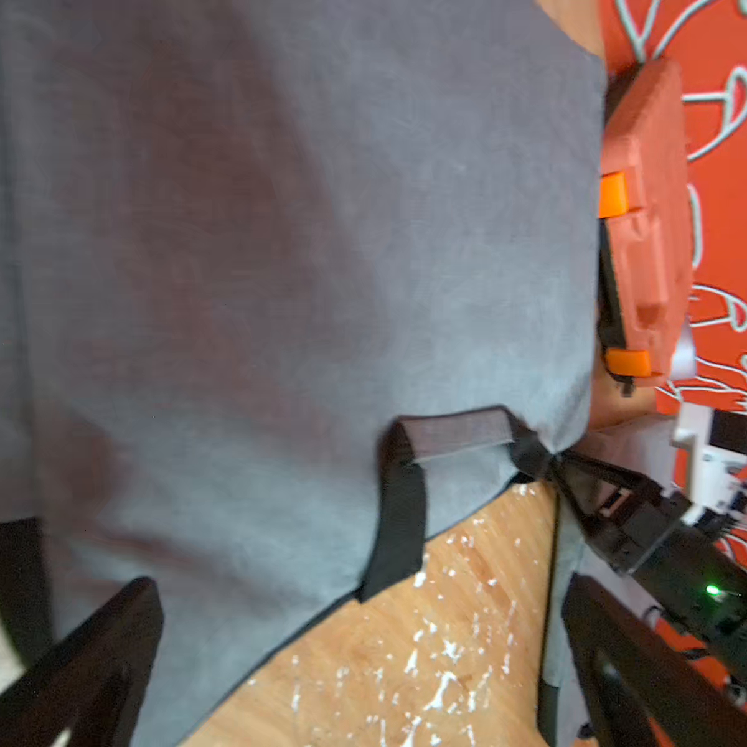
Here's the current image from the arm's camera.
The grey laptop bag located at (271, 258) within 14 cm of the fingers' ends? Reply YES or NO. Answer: YES.
